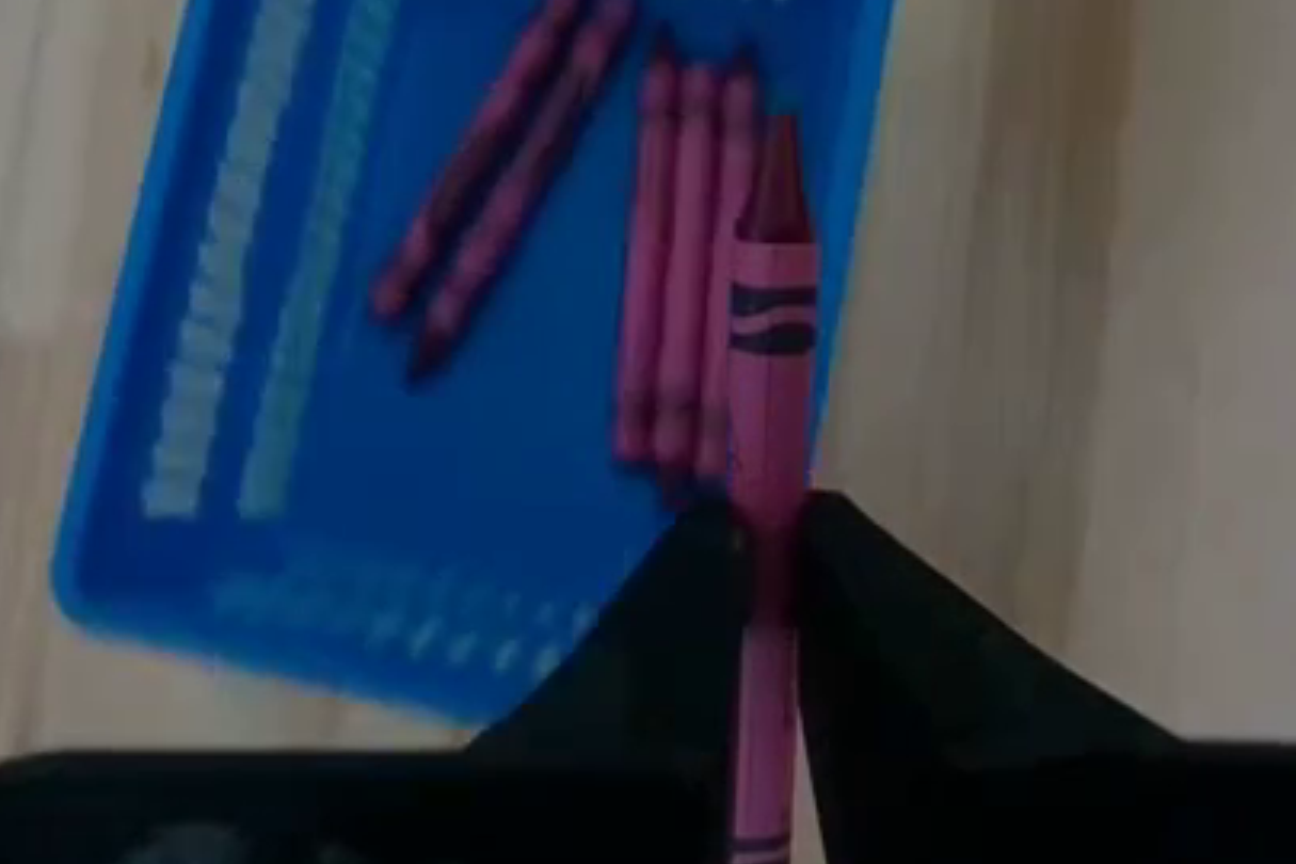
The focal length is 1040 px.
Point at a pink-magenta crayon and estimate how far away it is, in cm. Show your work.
Position in the image: (664, 68)
Opposite edges: (630, 462), (664, 28)
Apparent size = √((664 − 630)² + (462 − 28)²) = 435 px
Actual size ≈ 8.9 cm
Distance = focal length × actual size / apparent size = 1040 × 8.9 / 435 = 21.3 cm
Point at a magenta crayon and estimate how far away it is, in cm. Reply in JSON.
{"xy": [542, 40], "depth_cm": 21.0}
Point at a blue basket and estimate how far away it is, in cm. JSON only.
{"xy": [366, 536], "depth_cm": 20.7}
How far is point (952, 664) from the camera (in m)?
0.07
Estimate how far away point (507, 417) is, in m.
0.21
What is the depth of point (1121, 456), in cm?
19.8
